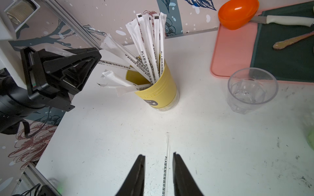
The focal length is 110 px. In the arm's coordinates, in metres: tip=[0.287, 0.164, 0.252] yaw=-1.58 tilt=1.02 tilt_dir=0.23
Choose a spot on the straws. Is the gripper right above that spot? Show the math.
Straws: at (149, 42)
Where the gripper would land: (192, 162)
Gap right in the image ≈ -0.043 m
Gap up in the image ≈ 0.232 m
Image right, in the arm's axes = (cos(yaw), sin(yaw)) = (cos(-1.58), sin(-1.58)) = (-0.009, -1.000)
Image up, in the arm's axes = (-sin(yaw), cos(yaw)) = (1.000, -0.009)
Move = gap right × image right + gap up × image up = -0.043 × (-0.009, -1.000) + 0.232 × (1.000, -0.009) = (0.232, 0.041) m
New position = tip + move = (0.287, 0.164) + (0.232, 0.041) = (0.519, 0.205) m
Length of the move = √(0.232² + 0.041²) = 0.236 m
Lined up (within 0.02 m)? 0.236 ≥ 0.02, so no
